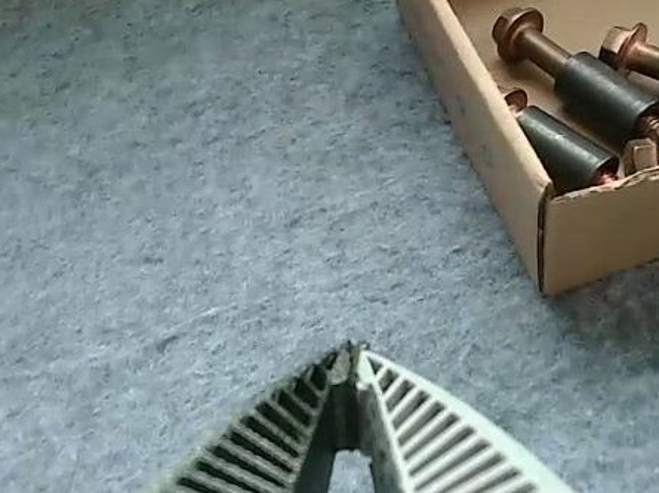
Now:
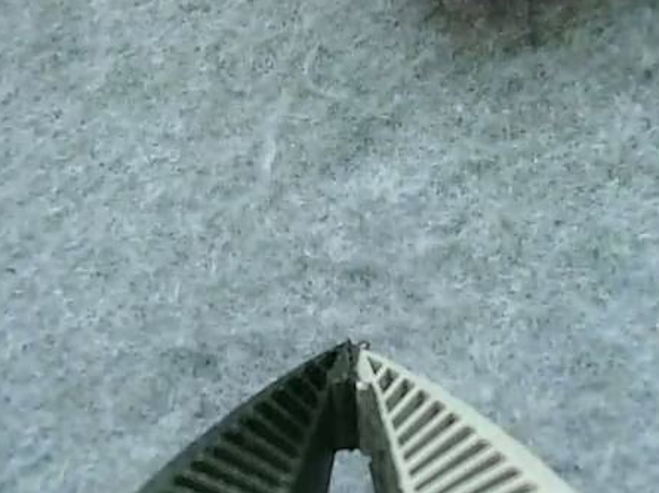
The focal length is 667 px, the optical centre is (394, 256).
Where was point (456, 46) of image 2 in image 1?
[588, 360]
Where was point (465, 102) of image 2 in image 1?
[594, 408]
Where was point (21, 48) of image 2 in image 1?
[235, 311]
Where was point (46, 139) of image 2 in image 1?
[240, 387]
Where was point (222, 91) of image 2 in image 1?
hidden
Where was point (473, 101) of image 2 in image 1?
[601, 408]
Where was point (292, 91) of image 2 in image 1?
[446, 376]
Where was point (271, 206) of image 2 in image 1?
hidden
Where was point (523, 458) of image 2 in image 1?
on the gripper
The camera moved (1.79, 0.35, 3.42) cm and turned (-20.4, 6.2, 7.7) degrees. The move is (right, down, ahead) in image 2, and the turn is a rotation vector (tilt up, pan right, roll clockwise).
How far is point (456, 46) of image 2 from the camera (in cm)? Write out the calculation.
Match in image 1: (588, 360)
Lens distortion: small
With the camera's turn undone = (588, 360) rotated by (20.4, -6.2, -7.7) degrees = (509, 99)
Parallax in x = 509 − 456 = 53 px
Pixels from centre = 509 − 394 = 115 px
Depth = (focal length × move right − pixels from centre × move ahead) / parallax = (667 × 1.79 − 115 × 3.42) / 53 = (1193.93 − 393.3) / 53 = 800.63 / 53 = 15.1 cm
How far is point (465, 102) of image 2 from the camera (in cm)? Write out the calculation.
Match in image 1: (594, 408)
Lens distortion: small
With the camera's turn undone = (594, 408) rotated by (20.4, -6.2, -7.7) degrees = (517, 145)
Parallax in x = 517 − 465 = 52 px
Pixels from centre = 517 − 394 = 123 px
Depth = (focal length × move right − pixels from centre × move ahead) / parallax = (667 × 1.79 − 123 × 3.42) / 52 = (1193.93 − 420.66) / 52 = 773.27 / 52 = 14.9 cm
